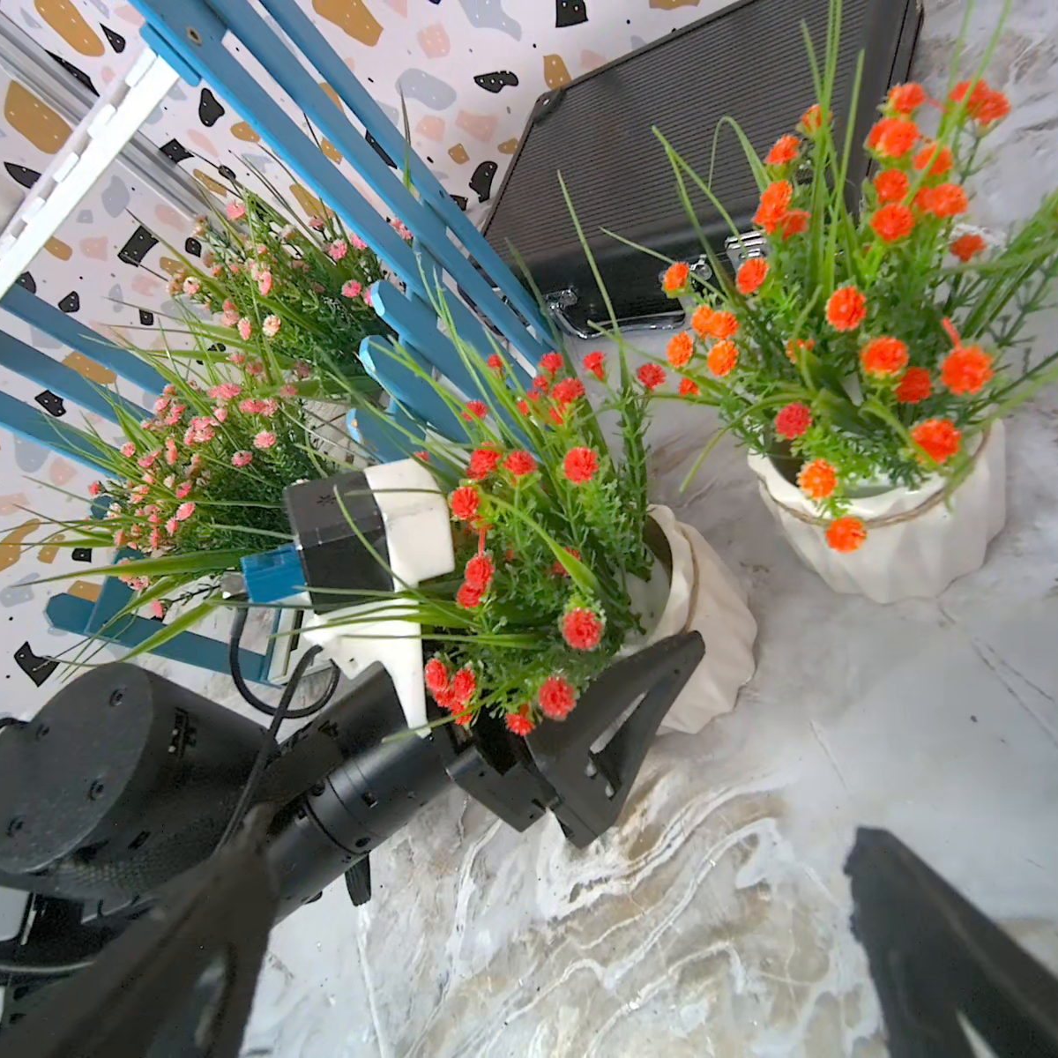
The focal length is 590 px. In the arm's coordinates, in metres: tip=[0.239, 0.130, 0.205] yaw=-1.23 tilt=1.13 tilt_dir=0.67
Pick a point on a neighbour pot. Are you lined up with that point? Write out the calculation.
Neighbour pot: at (932, 531)
Going straight down, the gripper lands at: (844, 903)
Offset right in the image ≈ 0.067 m
Offset up in the image ≈ 0.106 m
Image right, in the arm's axes = (cos(yaw), sin(yaw)) = (cos(-1.23), sin(-1.23)) = (0.334, -0.942)
Image up, in the arm's axes = (-sin(yaw), cos(yaw)) = (0.942, 0.334)
Move = offset right × image right + offset up × image up = 0.067 × (0.334, -0.942) + 0.106 × (0.942, 0.334) = (0.122, -0.028) m
Goal = tip + move = (0.239, 0.130) + (0.122, -0.028) = (0.361, 0.102) m
Distance to move = √(0.122² + (-0.028)²) = 0.125 m
Lined up (within 0.02 m)? 0.125 ≥ 0.02, so no
